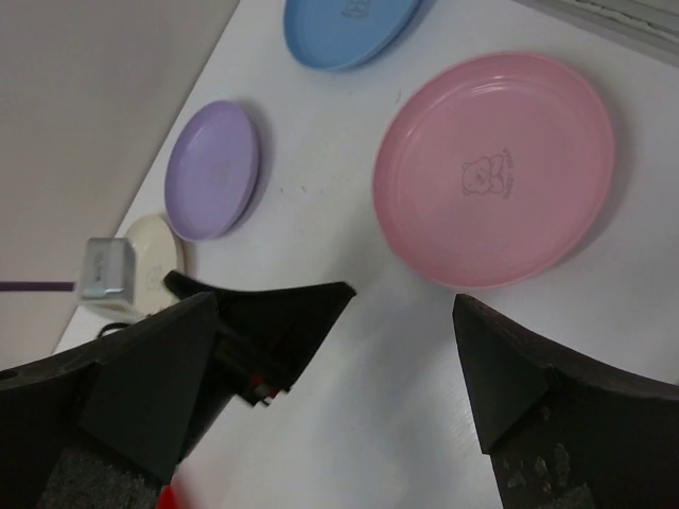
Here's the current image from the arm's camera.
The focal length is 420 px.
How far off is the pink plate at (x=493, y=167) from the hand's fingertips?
10.3 inches
